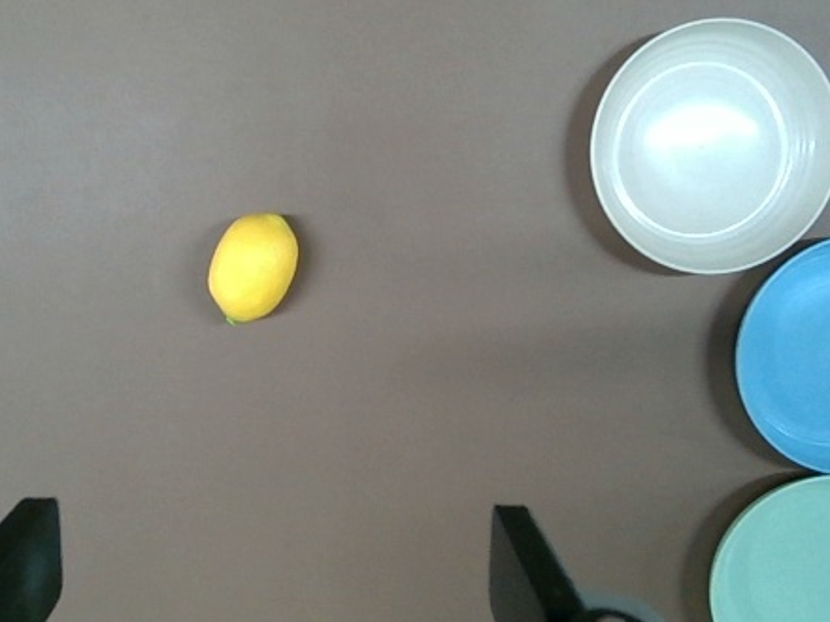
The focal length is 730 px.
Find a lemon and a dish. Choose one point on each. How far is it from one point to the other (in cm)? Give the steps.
Lemon: at (251, 270), depth ≈ 54.4 cm
Dish: at (717, 138), depth ≈ 58.2 cm
Difference across the image ≈ 38.4 cm
Depth difference = 58.2 - 54.4 = 3.8 cm
Distance = √(difference across the image² + depth difference²) = √(38.4² + 3.8²) = 38.6 cm
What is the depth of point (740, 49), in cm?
57.0
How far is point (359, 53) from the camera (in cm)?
58.3
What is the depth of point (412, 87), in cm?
58.5
